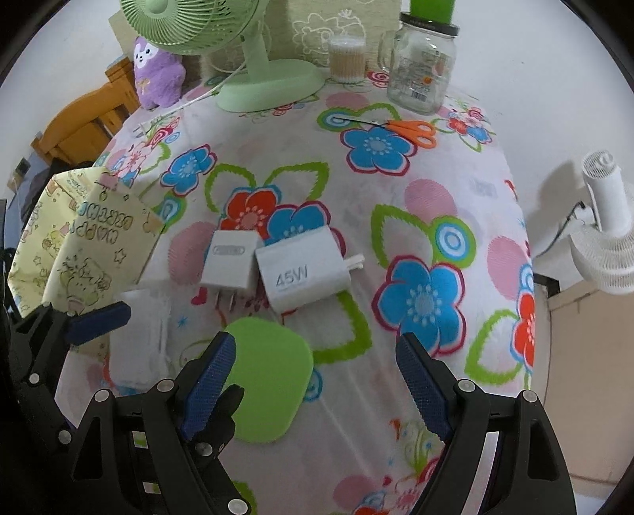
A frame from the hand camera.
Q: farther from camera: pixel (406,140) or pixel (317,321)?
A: Pixel (406,140)
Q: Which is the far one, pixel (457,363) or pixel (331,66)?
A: Pixel (331,66)
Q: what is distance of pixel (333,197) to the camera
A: Approximately 8.3 in
